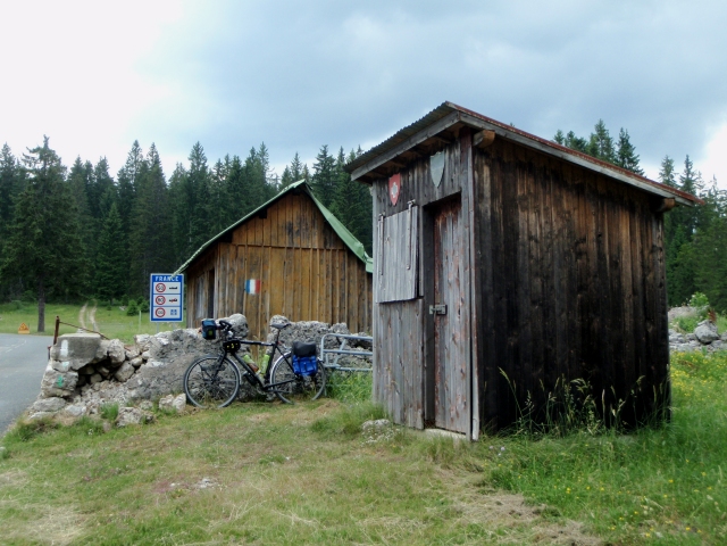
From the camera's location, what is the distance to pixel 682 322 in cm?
1716

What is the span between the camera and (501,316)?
576 centimetres

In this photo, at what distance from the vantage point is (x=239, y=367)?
9.43 m

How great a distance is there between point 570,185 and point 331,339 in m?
5.73

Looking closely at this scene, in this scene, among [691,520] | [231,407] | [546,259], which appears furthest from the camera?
[231,407]

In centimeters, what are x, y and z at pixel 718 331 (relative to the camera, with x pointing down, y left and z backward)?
(149, -905, -1562)

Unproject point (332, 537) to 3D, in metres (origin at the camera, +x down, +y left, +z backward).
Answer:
(1.62, 0.19, -3.76)

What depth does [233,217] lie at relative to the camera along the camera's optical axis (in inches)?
2037

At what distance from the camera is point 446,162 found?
6.30m

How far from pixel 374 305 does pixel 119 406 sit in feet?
12.3

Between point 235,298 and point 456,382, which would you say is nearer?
point 456,382

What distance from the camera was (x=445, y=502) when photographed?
431 centimetres

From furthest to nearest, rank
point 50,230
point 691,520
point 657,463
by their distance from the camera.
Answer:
1. point 50,230
2. point 657,463
3. point 691,520

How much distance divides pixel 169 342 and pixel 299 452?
4.49 meters

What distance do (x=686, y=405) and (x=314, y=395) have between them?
5.33 meters

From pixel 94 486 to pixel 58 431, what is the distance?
2657 mm

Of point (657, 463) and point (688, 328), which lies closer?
point (657, 463)

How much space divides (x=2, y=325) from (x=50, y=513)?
3970 centimetres

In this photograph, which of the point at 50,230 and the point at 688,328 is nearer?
the point at 688,328

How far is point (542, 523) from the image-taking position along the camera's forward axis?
12.6 ft

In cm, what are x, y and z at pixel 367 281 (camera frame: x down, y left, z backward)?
(22, -10, -1588)

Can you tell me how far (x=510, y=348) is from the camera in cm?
575

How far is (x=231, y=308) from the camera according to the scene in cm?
1448
